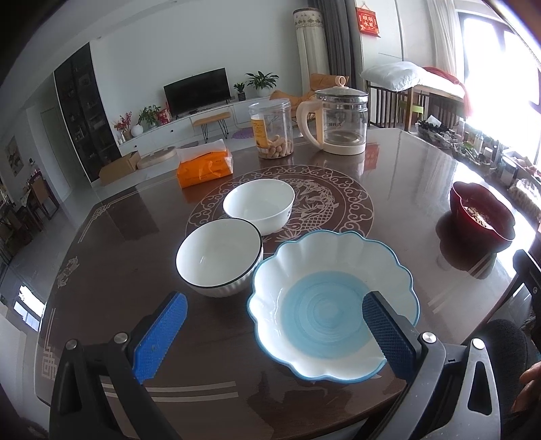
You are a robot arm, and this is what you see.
> What depth would a depth sensor at the camera report for the spot at pixel column 332, row 175? Use metres. No need to be exact.
0.45
> Which is the far one, the spot at pixel column 202, row 169 or the spot at pixel column 353, row 290?
spot at pixel column 202, row 169
> What's the depth to the spot at pixel column 383, row 269? Use metres. No need to be exact.
0.22
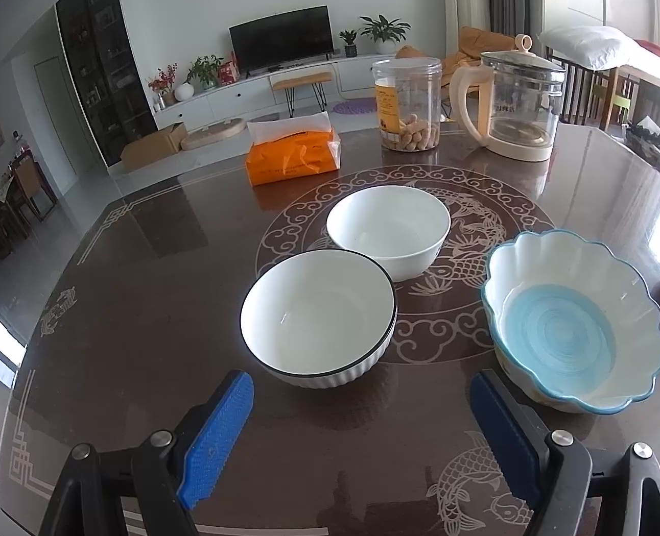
> What depth would a depth sensor at the camera report for the spot at pixel column 292, row 202? Use metres. No need to be exact.
0.44
> What's the depth to the spot at pixel column 192, row 101? Use metres. No need to be exact.
2.38
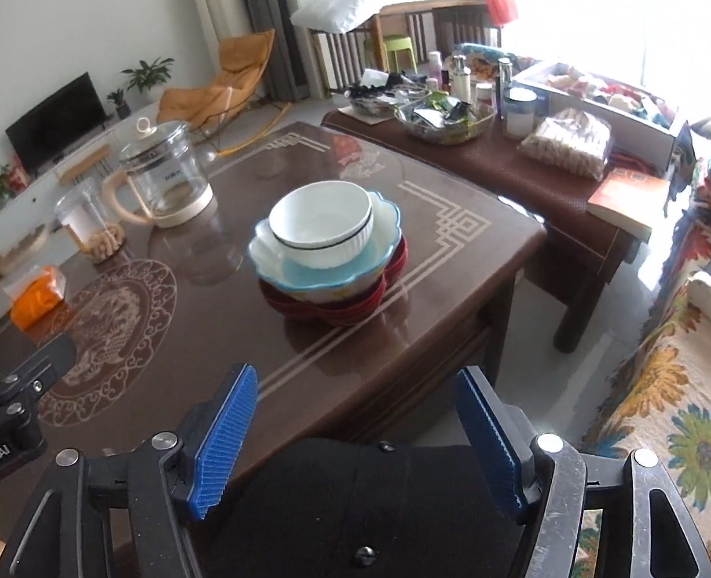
> What depth would a depth sensor at the camera report for the spot at pixel column 238, row 315? Use metres. No need to be exact.
0.46
> What's the depth to the spot at pixel column 198, row 249? Use metres. No need to be exact.
0.58
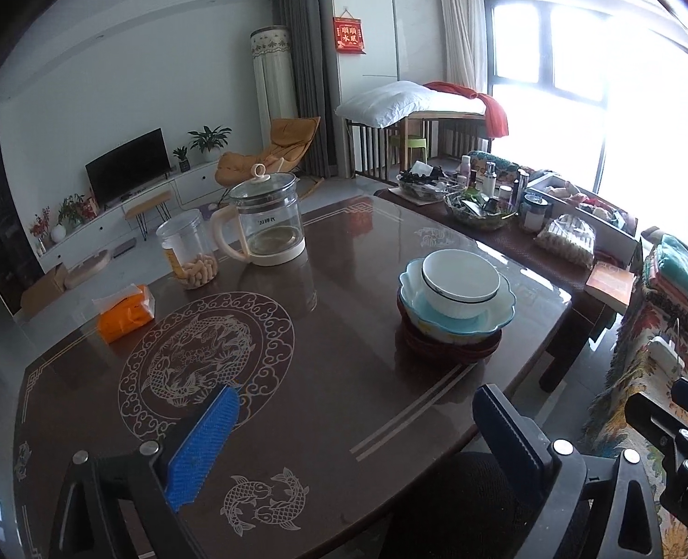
> What depth would a depth sensor at the camera report for the spot at pixel column 500, row 290? Use metres. No need to be exact.
0.37
> What's the depth to the spot at pixel column 437, row 75? Use metres. No need to be exact.
2.60
